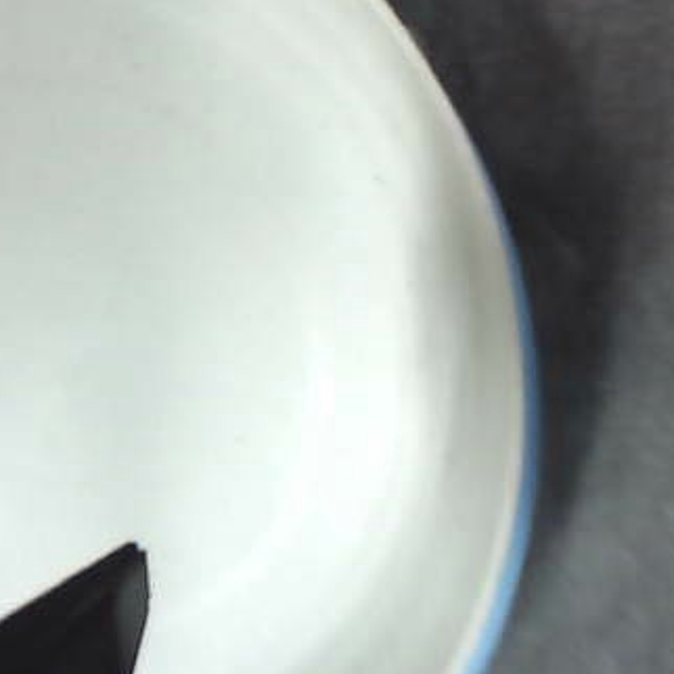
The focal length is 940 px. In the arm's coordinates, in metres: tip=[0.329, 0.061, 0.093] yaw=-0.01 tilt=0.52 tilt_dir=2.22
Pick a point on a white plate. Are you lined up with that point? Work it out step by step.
White plate: at (124, 248)
Spot straight below the gripper: (500, 526)
Error right in the picture ~ -0.085 m
Error up in the picture ~ 0.052 m
Picture right, in the arm's axes = (cos(yaw), sin(yaw)) = (cos(-0.01), sin(-0.01)) = (1.000, -0.010)
Picture up, in the arm's axes = (-sin(yaw), cos(yaw)) = (0.010, 1.000)
Move = error right * picture right + error up * picture up = -0.085 * (1.000, -0.010) + 0.052 * (0.010, 1.000) = (-0.084, 0.053) m
New position = tip + move = (0.329, 0.061) + (-0.084, 0.053) = (0.245, 0.114) m
Length of the move = sqrt((-0.084)**2 + 0.053**2) = 0.099 m
Lined up (within 0.02 m)? 0.099 >= 0.02, so no
